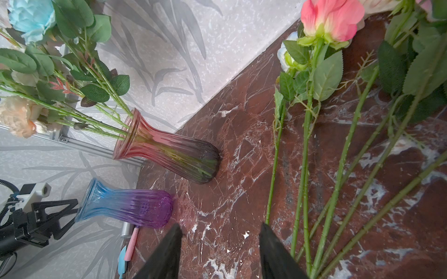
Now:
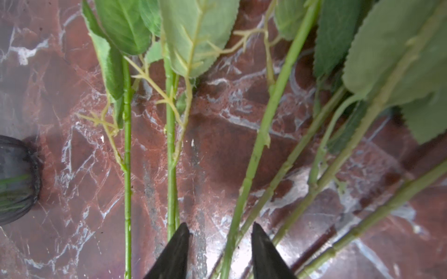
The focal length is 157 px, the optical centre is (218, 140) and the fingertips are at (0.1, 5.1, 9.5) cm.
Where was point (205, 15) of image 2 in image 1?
[328, 79]
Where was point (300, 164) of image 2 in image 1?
[388, 136]
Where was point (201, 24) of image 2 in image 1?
[326, 82]
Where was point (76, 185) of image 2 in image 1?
[239, 166]
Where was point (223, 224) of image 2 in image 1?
[336, 176]
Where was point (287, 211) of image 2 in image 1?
[382, 163]
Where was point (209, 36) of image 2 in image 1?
[329, 85]
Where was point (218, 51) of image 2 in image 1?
[333, 89]
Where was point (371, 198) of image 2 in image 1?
[446, 148]
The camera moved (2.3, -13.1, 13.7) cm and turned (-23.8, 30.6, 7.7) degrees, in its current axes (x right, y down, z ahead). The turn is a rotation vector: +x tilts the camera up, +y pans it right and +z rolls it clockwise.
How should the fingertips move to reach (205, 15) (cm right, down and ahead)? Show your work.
Match in image 1: (328, 79)
Lens distortion: small
Corrected for the turn = (328, 79) rotated by (23.8, -30.6, -7.7) degrees = (230, -4)
Shift in x = 230 - 205 = 25 px
Pixels from centre = 230 - 218 = 12 px
Depth = (focal length * move right - pixels from centre * move ahead) / shift = (157 * 2.3 - 12 * 13.7) / 25 = (361.1 - 164.4) / 25 = 196.7 / 25 = 7.9 cm
Right of the camera ≈ -0.6 cm
Down from the camera ≈ -5.8 cm
From the fingertips = (right, down, depth) - fingertips = (-0.6, -5.8, 7.9) - (0.1, 5.1, 9.5) = (-0.7, -10.9, -1.6) cm
Between the fingers? no
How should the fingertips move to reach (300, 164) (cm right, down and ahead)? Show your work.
Match in image 1: (388, 136)
Lens distortion: small
Corrected for the turn = (388, 136) rotated by (23.8, -30.6, -7.7) degrees = (268, 63)
Shift in y = 63 - 164 = -101 px
Pixels from centre = 63 - 140 = -77 px
Depth = (focal length * move down - pixels from centre * move ahead) / shift = (157 * (-13.1) - (-77) * 13.7) / (-101) = (-2056.7 - (-1054.9)) / (-101) = -1001.8 / (-101) = 9.9 cm
Right of the camera = (x - centre x) * depth / focal length = (300 - 218) * 9.9 / 157 = 5.2 cm
Down from the camera = (y - centre y) * depth / focal length = (164 - 140) * 9.9 / 157 = 1.5 cm
From the fingertips = (right, down, depth) - fingertips = (5.2, 1.5, 9.9) - (0.1, 5.1, 9.5) = (5.1, -3.6, 0.4) cm
Between the fingers? no
